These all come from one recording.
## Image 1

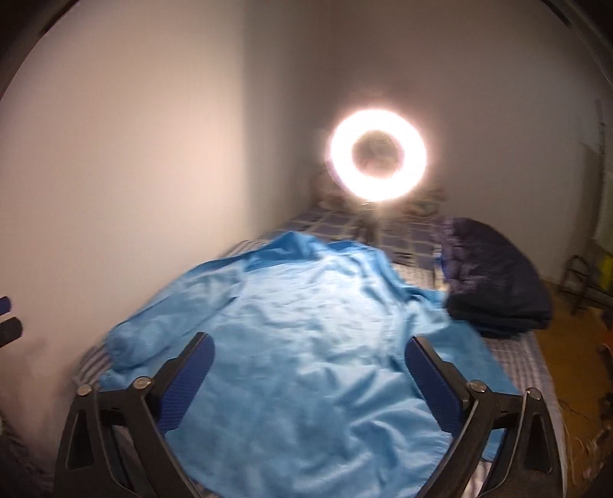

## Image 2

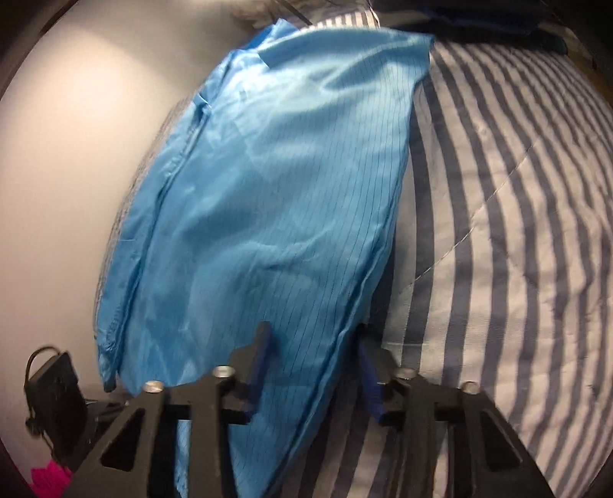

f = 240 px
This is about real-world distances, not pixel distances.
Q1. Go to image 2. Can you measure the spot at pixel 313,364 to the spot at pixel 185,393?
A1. About 5.7 cm

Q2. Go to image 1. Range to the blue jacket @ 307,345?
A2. About 42.0 cm

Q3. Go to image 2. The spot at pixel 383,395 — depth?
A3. About 6.7 cm

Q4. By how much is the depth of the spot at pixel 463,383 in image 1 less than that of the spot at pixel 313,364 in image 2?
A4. 3.3 cm

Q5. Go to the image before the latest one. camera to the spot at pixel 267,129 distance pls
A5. About 92.4 cm

